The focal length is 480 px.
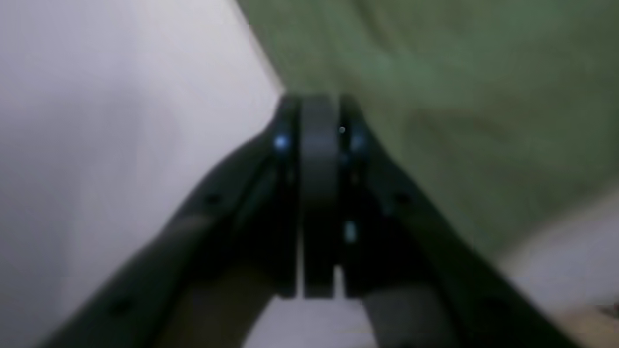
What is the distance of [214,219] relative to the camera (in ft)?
0.260

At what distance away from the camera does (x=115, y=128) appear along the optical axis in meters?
0.197

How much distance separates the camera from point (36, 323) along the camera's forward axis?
0.237m

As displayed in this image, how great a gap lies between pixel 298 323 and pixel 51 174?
0.126 meters

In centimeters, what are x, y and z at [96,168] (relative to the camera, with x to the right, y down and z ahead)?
(-9.1, -0.3, 20.5)

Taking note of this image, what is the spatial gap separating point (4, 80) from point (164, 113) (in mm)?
76

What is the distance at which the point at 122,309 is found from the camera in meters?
0.063

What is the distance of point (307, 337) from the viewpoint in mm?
202

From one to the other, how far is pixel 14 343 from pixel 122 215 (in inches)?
4.01

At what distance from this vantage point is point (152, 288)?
6.6 centimetres

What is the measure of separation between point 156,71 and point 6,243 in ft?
0.390

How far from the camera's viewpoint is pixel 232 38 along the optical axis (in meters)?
0.174

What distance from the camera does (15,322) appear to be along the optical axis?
240 mm

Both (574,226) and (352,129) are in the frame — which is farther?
(574,226)

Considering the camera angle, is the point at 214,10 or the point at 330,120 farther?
the point at 214,10

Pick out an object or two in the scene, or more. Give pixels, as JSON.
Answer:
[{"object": "shirt", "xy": [534, 4]}]

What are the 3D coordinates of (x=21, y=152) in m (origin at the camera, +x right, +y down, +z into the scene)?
(-0.128, -0.010, 0.213)
